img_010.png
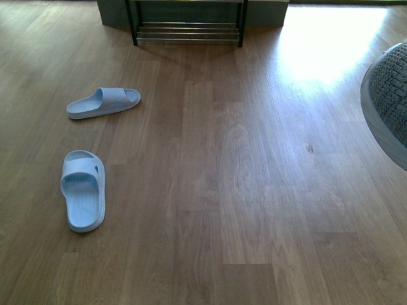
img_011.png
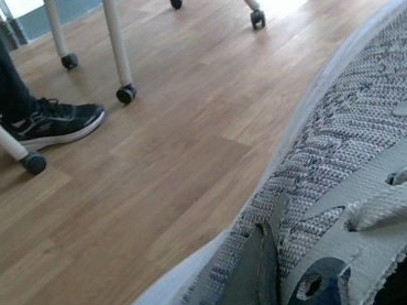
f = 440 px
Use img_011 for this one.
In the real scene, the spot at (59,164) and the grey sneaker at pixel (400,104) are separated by 44.9 inches, point to point.
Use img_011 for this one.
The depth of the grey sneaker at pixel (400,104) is 4.4 inches.
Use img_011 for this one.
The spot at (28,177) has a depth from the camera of 45.8 inches.
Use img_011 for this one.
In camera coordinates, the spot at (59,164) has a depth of 46.0 inches.
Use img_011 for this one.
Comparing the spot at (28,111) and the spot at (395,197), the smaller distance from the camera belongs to the spot at (395,197).
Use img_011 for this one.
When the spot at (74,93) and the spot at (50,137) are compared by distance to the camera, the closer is the spot at (50,137).
